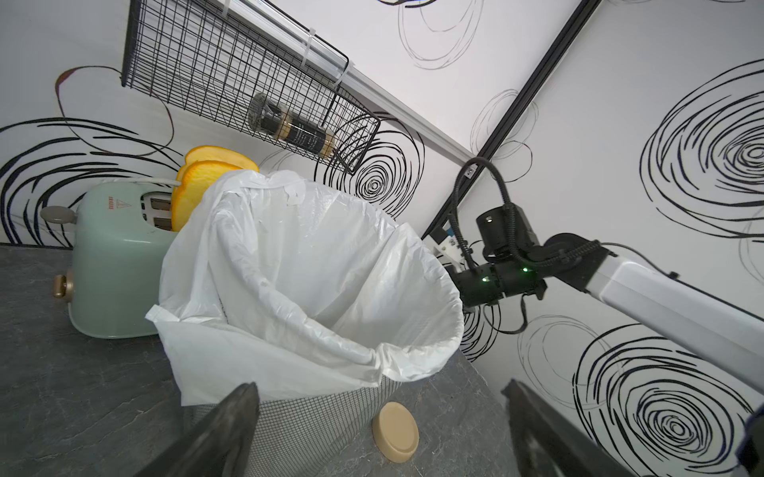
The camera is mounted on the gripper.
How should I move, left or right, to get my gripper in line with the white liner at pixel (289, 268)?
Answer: left
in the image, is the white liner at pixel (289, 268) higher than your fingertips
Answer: yes
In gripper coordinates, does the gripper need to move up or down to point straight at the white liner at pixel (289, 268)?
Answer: down
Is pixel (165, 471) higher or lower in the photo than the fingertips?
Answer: lower
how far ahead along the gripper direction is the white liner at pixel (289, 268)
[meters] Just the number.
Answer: 0.245
